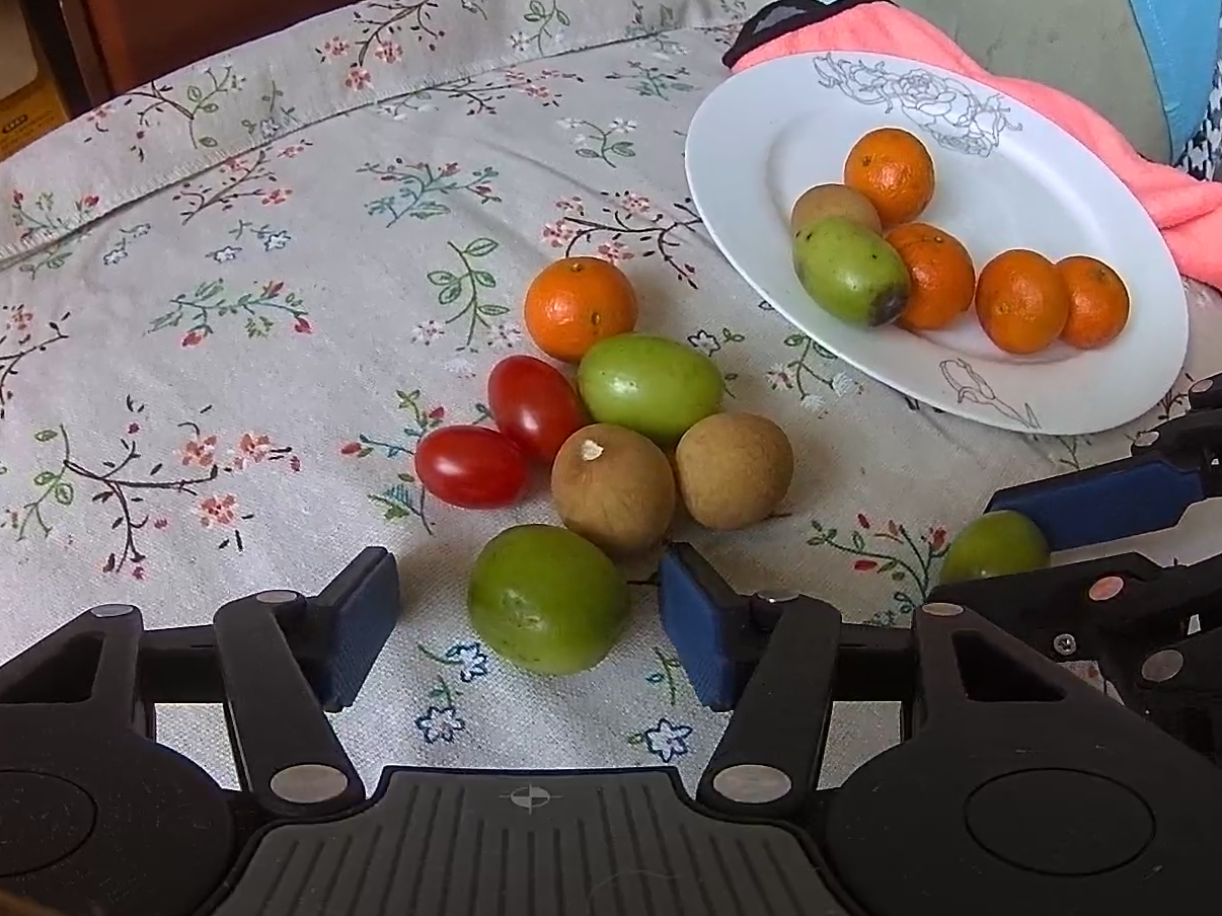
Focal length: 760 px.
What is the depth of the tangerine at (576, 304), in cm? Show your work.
True span ~ 3.1 cm
Opposite edges: (526, 333), (626, 276)
Span in pixels = sqrt((626 - 526)**2 + (333 - 276)**2) = 115 px
Distance = focal length * true span / span in pixels = 760 * 3.1 / 115 = 20.5 cm
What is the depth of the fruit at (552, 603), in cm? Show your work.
True span ~ 3.2 cm
Opposite edges: (476, 561), (616, 639)
Span in pixels = sqrt((616 - 476)**2 + (639 - 561)**2) = 160 px
Distance = focal length * true span / span in pixels = 760 * 3.2 / 160 = 15.2 cm
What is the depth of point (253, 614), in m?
0.098
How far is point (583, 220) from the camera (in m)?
0.248
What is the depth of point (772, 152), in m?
0.265
